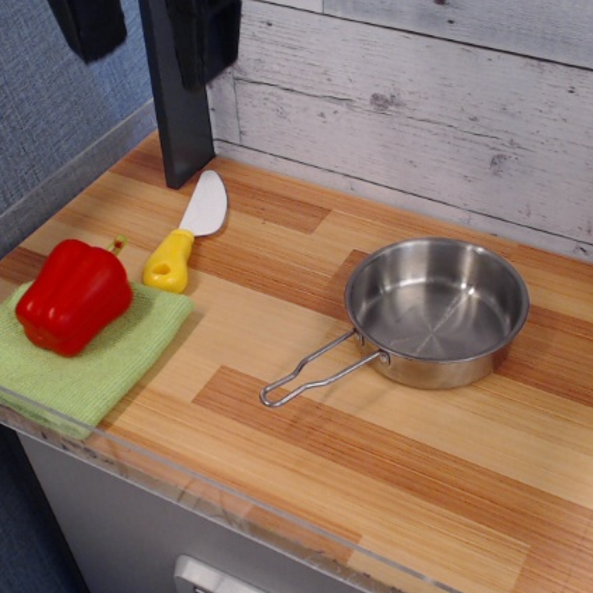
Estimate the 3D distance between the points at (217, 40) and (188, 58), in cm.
1.8
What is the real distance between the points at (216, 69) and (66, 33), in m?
0.07
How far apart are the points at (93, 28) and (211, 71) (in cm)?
5.7
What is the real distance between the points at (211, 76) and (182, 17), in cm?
3.3
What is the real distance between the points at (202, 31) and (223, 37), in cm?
2.6
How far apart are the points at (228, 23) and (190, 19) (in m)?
0.03
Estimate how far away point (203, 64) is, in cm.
31.9
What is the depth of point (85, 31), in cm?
34.6
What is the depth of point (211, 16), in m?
0.31
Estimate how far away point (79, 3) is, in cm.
33.8
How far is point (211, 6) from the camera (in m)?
0.31
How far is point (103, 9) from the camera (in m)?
0.35
